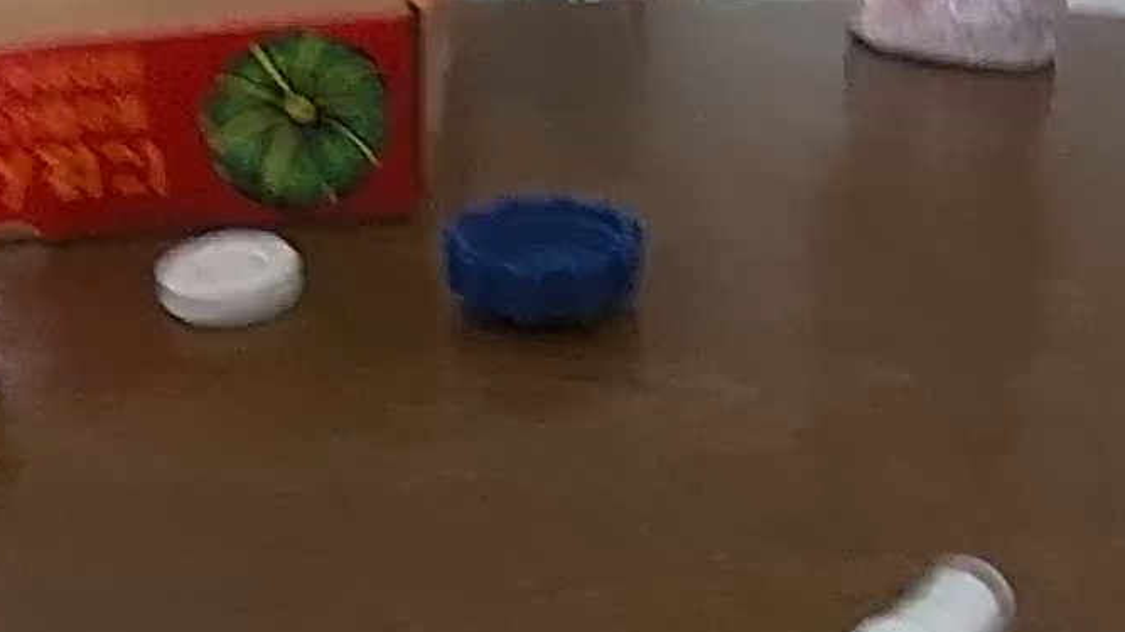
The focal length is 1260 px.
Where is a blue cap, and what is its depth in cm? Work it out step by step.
Position in the image: (542, 257)
Opposite edges: (444, 262), (641, 262)
Apparent size = 641 - 444 = 197 px
Real size ~ 5.2 cm
Distance from the camera = focal length * real size / apparent size = 1260 * 5.2 / 197 = 33.3 cm
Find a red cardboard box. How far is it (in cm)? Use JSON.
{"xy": [243, 66], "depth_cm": 34.7}
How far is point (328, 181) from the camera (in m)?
0.37
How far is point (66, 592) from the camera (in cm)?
23.2
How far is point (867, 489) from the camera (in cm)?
27.7
